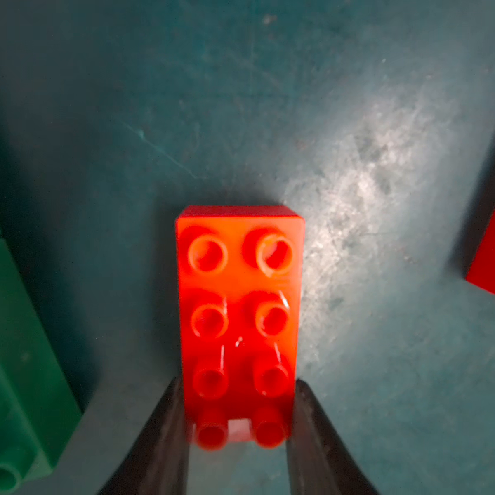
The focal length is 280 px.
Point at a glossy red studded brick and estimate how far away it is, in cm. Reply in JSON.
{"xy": [237, 244], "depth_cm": 7.0}
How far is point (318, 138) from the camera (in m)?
0.083
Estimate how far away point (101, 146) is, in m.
0.078
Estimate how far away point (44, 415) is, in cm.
8.3
